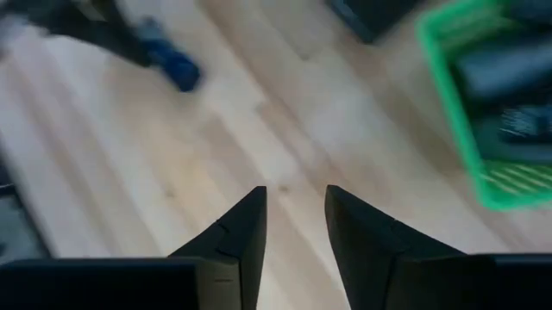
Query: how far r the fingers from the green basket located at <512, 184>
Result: ~131 millimeters.
